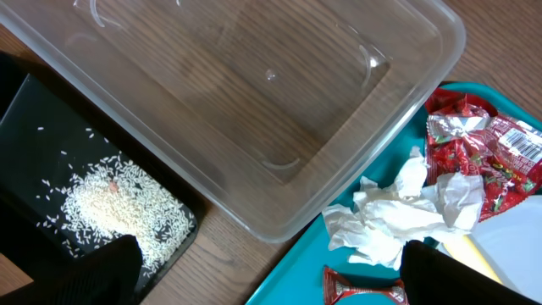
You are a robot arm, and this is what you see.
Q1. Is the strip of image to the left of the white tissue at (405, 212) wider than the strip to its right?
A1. Yes

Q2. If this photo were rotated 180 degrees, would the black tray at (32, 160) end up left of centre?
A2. No

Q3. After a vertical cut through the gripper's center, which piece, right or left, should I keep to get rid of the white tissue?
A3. Left

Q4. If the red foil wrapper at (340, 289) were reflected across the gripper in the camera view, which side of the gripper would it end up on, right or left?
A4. Left

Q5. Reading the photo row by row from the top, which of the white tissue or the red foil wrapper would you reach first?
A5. The white tissue

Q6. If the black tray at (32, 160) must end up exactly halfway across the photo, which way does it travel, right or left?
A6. Right

